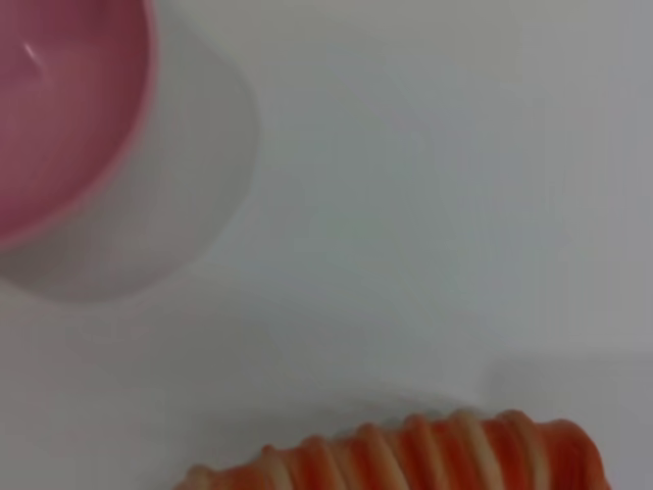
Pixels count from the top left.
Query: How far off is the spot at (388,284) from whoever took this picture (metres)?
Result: 0.283m
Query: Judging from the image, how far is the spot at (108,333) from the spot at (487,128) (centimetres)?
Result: 20.5cm
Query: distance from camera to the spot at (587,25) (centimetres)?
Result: 32.3cm
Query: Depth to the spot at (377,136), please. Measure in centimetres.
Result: 30.2cm
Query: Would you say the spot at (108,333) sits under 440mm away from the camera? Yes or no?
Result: yes
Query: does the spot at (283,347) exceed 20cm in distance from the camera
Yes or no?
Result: yes
